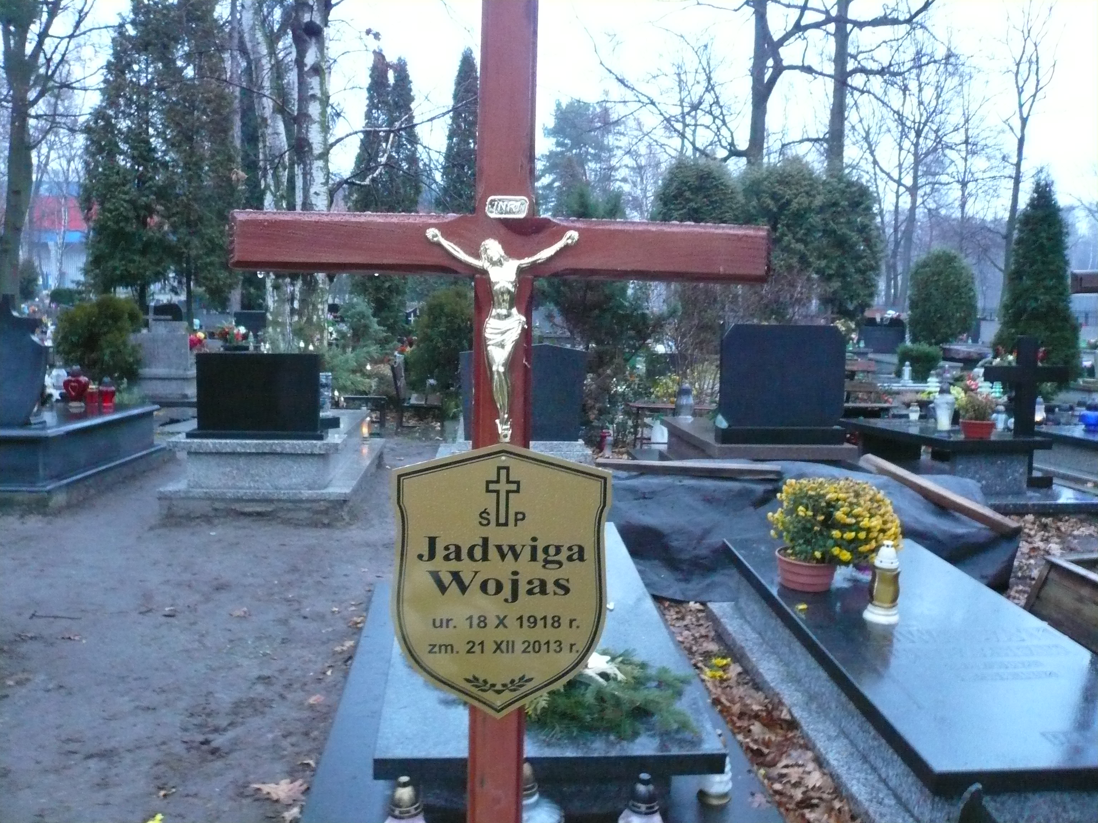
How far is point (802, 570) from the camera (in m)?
3.092
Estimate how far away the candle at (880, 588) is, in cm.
280.4
